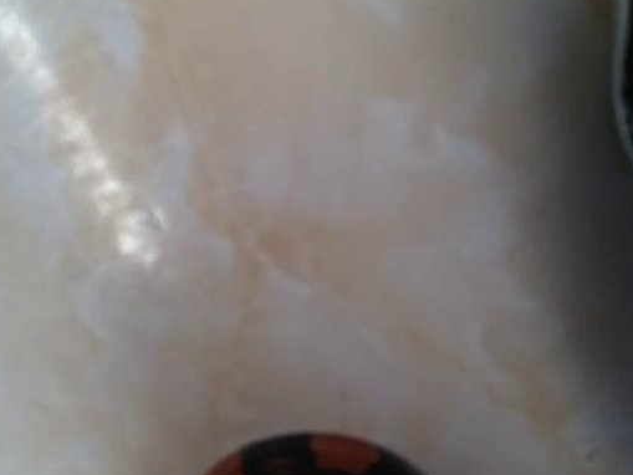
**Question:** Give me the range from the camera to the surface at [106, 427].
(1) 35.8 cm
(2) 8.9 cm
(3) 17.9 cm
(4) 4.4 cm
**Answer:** (2)

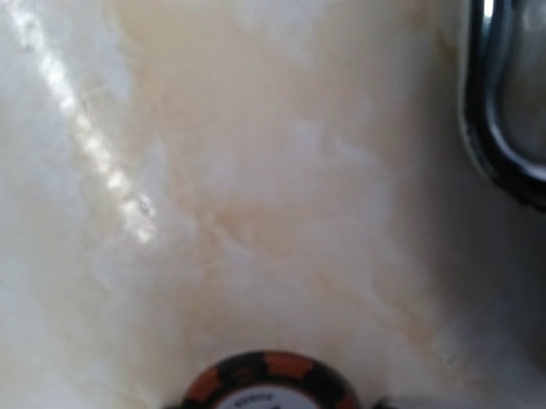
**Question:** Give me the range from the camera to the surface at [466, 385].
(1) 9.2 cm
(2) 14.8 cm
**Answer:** (1)

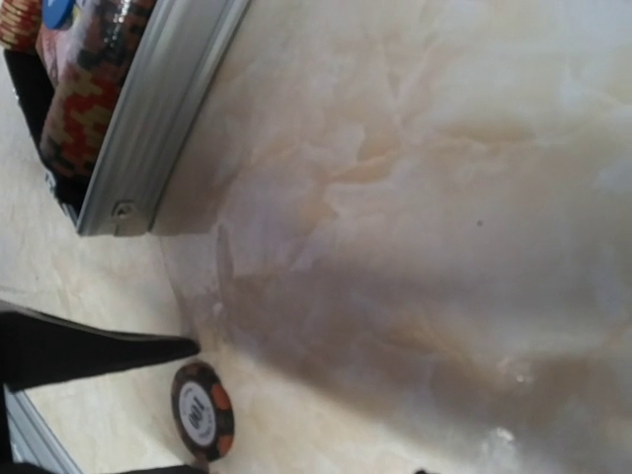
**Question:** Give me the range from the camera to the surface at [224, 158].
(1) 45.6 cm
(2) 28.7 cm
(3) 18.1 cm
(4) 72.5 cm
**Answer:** (3)

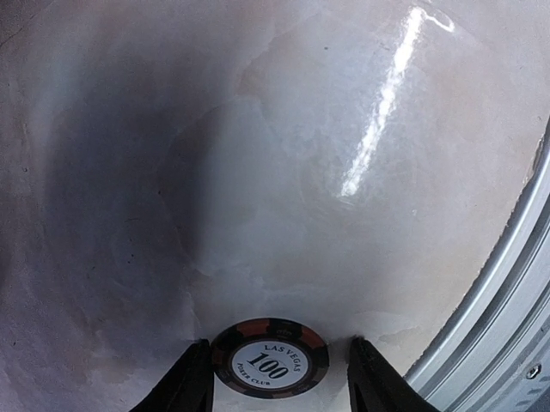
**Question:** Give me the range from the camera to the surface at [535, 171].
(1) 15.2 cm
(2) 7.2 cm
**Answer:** (2)

